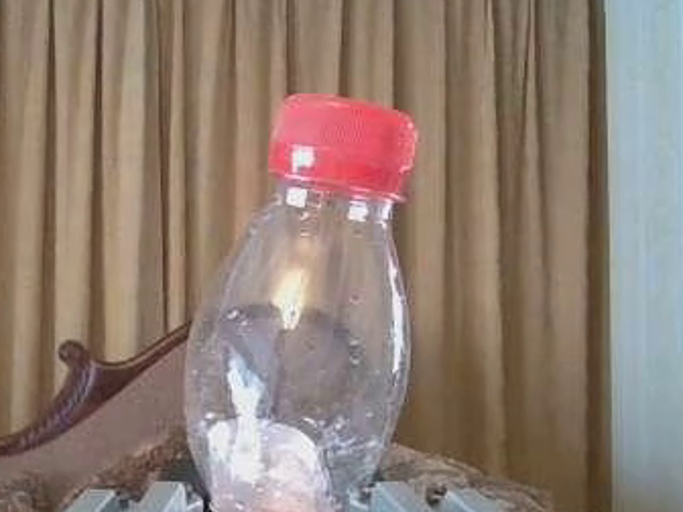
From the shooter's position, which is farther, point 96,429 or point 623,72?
point 623,72

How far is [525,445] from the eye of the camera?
2789 mm

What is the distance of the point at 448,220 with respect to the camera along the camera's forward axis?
9.193 feet

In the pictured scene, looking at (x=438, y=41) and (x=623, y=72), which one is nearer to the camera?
(x=623, y=72)

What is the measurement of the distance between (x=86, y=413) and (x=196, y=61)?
4.166 ft

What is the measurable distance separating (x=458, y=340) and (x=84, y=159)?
137.9 centimetres

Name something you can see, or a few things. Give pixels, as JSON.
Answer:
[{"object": "bottle", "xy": [303, 352]}]

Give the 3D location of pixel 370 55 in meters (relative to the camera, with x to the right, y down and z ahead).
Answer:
(0.094, -0.680, 2.786)

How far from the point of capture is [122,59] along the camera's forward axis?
100.45 inches

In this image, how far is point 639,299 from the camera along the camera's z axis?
2.300 metres

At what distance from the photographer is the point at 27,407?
240.7cm

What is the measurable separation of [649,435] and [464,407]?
2.152 ft

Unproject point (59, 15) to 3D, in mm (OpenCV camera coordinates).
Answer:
(-916, -789, 2531)

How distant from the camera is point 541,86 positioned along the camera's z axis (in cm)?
293.1

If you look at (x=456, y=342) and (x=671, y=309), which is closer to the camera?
(x=671, y=309)

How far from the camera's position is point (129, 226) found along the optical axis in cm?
247.7

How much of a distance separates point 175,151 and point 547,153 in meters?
1.290

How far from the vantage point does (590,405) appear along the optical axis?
9.266ft
